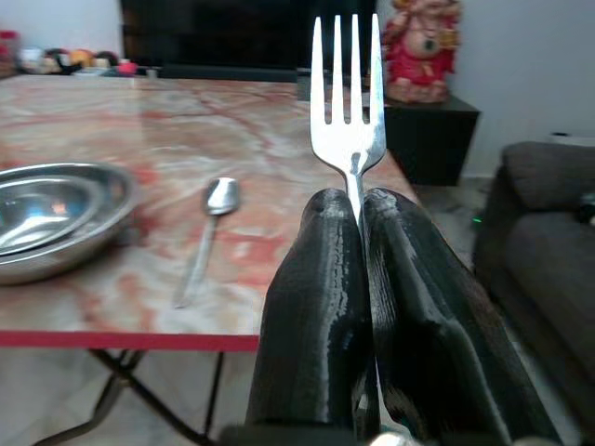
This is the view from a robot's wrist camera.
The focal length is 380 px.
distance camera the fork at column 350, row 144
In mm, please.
114
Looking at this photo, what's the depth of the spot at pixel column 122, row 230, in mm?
310
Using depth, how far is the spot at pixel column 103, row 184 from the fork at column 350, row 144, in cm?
29.4
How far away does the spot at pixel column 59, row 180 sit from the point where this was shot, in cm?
33.8
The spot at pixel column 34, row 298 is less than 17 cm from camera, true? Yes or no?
no
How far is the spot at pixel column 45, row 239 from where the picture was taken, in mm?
264
